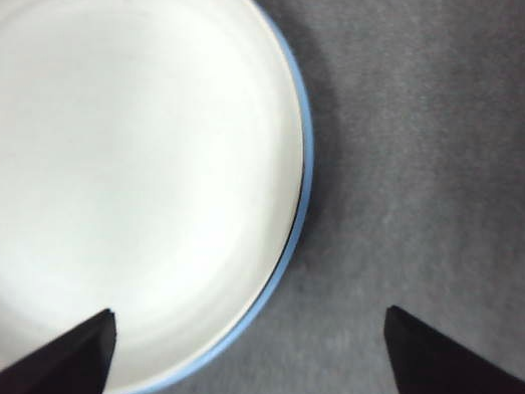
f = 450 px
How far off is the thin crescent @ (309, 160) from the hand's fingertips? (in millimetres) Number only.

82

